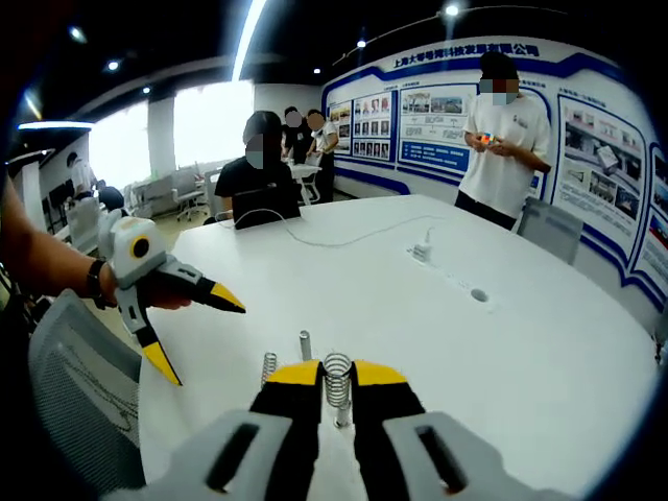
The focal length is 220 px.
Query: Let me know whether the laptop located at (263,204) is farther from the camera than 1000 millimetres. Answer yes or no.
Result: no
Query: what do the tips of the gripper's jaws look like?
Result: they have yellow patches on black.
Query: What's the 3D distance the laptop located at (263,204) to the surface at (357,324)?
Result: 505 millimetres
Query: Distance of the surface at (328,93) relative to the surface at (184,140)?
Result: 3165 millimetres
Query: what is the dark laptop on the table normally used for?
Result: computing work
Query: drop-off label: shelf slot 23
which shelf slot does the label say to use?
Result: the label says shelf slot 23.
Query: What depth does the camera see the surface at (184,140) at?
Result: 3101 millimetres
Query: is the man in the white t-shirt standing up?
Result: yes, he is
